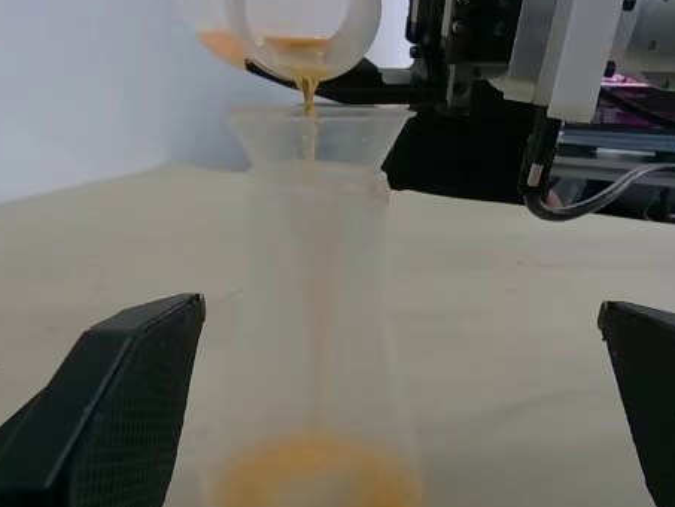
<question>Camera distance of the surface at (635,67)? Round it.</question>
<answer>23 cm, roughly.</answer>
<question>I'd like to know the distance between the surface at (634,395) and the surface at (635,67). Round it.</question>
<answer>Somewhere around 18 cm.</answer>
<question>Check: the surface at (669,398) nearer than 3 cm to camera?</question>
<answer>No</answer>
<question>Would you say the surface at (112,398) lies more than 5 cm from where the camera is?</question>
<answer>Yes</answer>
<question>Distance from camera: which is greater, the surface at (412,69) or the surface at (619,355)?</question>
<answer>That would be the surface at (412,69).</answer>
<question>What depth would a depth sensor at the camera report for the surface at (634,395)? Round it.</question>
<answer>Around 9 cm.</answer>
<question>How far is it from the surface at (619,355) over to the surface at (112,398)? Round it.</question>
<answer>That's roughly 8 cm.</answer>
